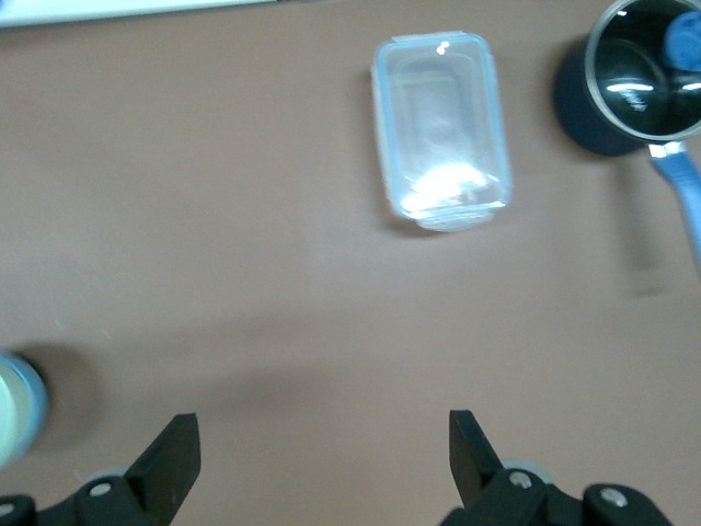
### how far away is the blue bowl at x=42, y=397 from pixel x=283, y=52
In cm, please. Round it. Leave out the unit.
51

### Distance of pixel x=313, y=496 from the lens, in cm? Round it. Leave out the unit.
53

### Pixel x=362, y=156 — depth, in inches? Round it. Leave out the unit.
21

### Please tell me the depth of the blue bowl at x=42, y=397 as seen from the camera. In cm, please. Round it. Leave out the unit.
50

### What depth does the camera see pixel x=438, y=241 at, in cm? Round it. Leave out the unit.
53

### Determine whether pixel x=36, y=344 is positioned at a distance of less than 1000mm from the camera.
Yep.

